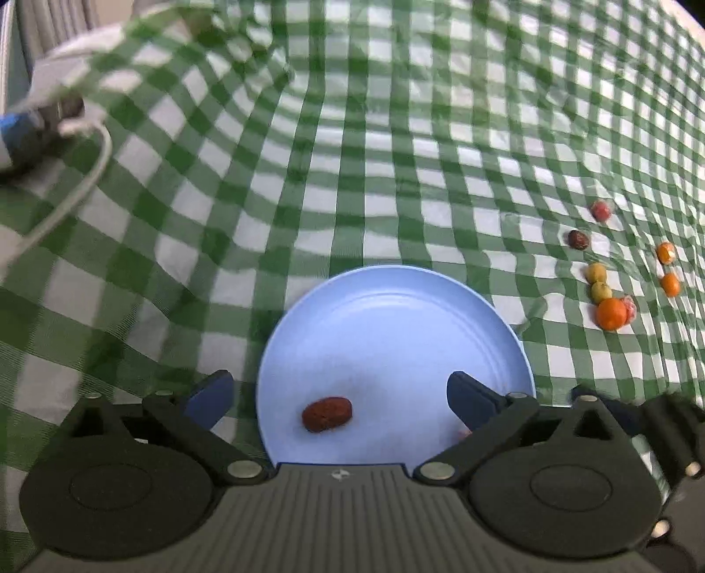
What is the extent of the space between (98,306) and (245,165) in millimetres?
208

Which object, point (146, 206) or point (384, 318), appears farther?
point (384, 318)

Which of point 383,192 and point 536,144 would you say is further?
point 536,144

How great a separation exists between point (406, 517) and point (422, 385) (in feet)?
0.626

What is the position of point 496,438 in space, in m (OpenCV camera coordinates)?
(0.038, 0.036, 0.070)

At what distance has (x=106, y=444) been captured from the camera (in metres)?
0.056

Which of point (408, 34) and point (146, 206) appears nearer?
point (146, 206)

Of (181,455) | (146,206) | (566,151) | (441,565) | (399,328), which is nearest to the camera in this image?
(441,565)

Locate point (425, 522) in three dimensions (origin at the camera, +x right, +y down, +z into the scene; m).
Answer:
(0.014, 0.039, 0.045)

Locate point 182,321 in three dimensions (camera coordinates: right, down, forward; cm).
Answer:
(-11.3, 2.0, 21.1)

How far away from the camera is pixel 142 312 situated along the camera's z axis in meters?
0.174

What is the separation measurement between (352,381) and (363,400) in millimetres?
15

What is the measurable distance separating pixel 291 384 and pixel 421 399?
0.093 meters

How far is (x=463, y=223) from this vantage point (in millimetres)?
328

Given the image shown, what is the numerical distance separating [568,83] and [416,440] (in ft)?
1.900

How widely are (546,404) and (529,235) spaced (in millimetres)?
194

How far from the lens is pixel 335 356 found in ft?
0.761

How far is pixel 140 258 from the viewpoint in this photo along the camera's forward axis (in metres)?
0.182

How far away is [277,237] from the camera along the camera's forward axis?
0.287 meters

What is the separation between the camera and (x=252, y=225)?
28.0 cm

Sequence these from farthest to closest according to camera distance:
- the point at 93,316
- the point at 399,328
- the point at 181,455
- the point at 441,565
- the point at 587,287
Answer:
the point at 587,287 > the point at 399,328 > the point at 93,316 > the point at 181,455 > the point at 441,565

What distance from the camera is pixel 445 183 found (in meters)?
0.356

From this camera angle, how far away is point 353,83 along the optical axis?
0.399 metres
